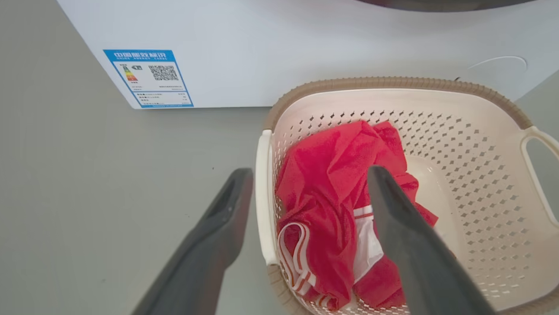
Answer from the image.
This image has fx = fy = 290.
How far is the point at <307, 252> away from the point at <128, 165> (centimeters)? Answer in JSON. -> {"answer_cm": 27.2}
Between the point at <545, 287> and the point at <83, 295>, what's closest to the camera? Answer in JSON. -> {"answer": "point at <545, 287>"}
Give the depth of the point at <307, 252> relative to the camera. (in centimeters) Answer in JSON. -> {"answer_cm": 31.5}
